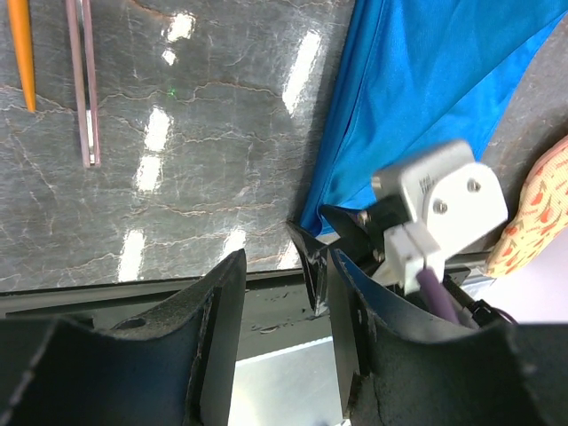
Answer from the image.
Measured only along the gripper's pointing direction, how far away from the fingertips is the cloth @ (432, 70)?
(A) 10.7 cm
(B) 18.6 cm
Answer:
(B)
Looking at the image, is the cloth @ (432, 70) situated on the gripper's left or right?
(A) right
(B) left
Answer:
(A)
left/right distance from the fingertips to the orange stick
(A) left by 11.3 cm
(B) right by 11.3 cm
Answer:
(A)
